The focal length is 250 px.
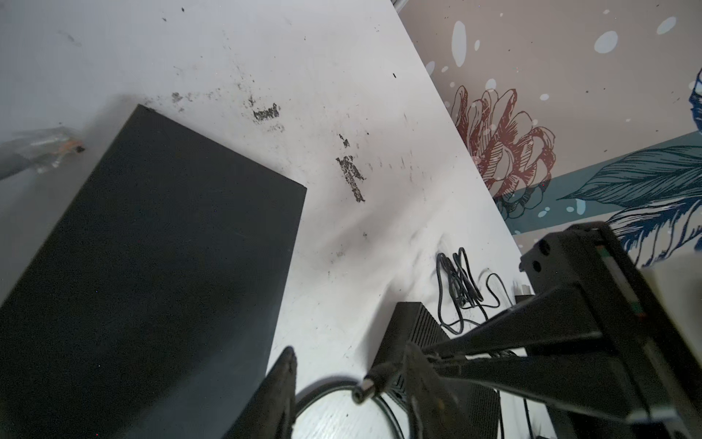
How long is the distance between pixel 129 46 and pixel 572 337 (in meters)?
0.28

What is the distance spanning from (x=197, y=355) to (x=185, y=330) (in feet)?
0.04

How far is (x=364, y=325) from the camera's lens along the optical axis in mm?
207

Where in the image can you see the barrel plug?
[374,381]

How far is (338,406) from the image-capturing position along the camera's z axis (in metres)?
0.17

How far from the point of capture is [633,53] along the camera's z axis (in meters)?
0.33

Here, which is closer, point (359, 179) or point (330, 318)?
point (330, 318)

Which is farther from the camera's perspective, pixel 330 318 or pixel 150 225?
pixel 330 318

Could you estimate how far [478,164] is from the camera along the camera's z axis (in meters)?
0.51

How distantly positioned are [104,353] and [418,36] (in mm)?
585

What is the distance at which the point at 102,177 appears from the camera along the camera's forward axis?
113mm

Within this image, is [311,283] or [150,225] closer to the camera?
[150,225]

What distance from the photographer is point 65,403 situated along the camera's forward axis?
9.0cm

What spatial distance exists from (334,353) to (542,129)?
1.559 ft

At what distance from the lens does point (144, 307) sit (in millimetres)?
110

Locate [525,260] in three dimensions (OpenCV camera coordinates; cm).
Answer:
(11.6, 2.8, 16.3)

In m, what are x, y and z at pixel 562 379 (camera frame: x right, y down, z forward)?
(0.086, 0.062, 0.099)

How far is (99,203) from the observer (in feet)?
0.36
